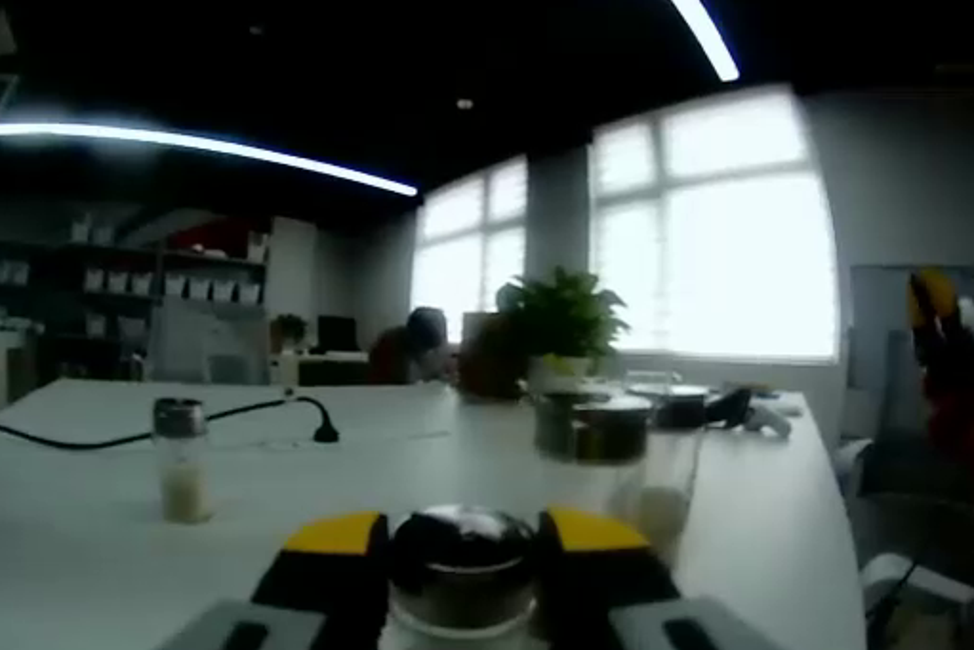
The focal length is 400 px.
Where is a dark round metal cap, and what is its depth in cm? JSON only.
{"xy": [462, 557], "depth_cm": 9.5}
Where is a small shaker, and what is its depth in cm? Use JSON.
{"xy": [178, 420], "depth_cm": 22.5}
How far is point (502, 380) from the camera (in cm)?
114.9
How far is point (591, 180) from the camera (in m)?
2.883
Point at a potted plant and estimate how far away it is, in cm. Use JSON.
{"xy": [563, 323], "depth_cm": 101.0}
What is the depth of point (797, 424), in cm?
68.1
